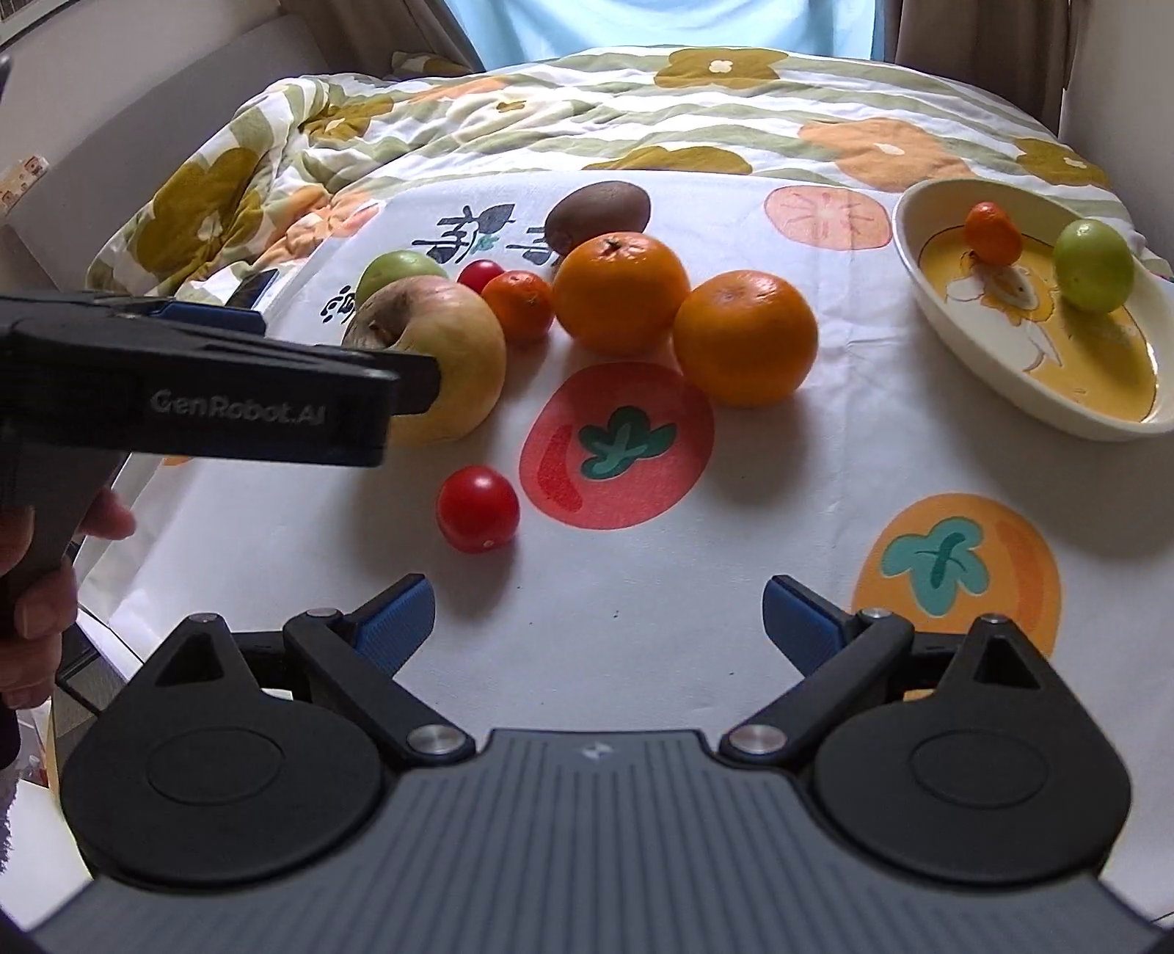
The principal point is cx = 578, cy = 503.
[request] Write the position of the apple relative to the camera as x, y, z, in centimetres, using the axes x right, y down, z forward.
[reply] [-4.6, -3.7, 19.9]
